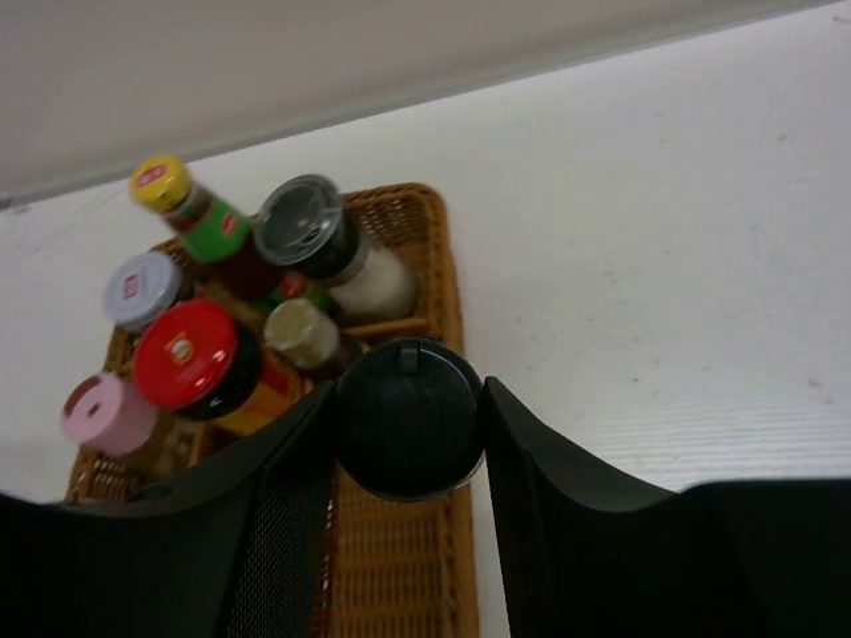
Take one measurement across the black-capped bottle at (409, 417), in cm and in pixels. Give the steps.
Real size ≈ 4.1 cm
Opposite edges: (409, 339), (409, 501)
Size in pixels = 501 - 339 = 162 px
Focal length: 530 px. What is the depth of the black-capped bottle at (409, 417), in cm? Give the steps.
Depth = focal length × real size / size in pixels = 530 × 4.1 / 162 = 13.4 cm
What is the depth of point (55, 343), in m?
0.545
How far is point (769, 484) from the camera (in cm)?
3.4
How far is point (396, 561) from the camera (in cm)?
34.2
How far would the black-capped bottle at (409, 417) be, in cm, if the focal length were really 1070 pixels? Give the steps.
Depth = focal length × real size / size in pixels = 1070 × 4.1 / 162 = 27.1 cm
